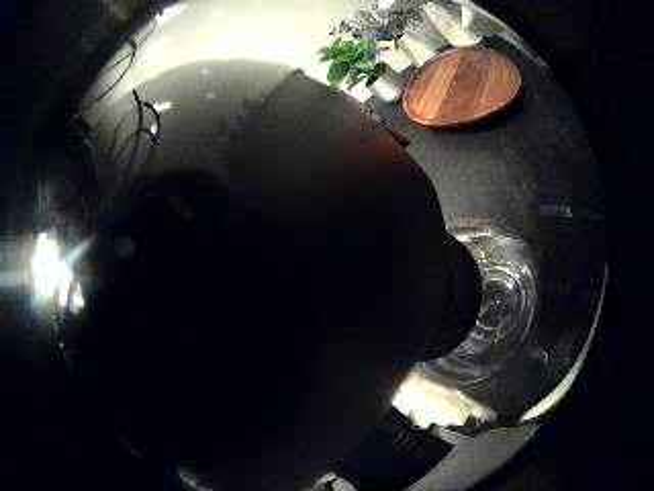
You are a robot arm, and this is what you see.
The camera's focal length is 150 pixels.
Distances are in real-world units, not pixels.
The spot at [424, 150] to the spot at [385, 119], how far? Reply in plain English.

Straight-line distance, the spot at [424, 150] to the spot at [385, 119]: 22.5 cm.

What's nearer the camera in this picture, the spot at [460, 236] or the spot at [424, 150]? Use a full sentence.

Comparing the spot at [460, 236] and the spot at [424, 150], the smaller distance from the camera belongs to the spot at [460, 236].

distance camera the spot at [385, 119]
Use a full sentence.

The distance between the lens and the spot at [385, 119] is 35.0 cm.

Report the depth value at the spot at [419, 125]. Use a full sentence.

In camera coordinates, the spot at [419, 125] has a depth of 23.5 cm.

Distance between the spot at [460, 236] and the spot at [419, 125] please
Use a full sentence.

The spot at [460, 236] and the spot at [419, 125] are 24.9 cm apart.

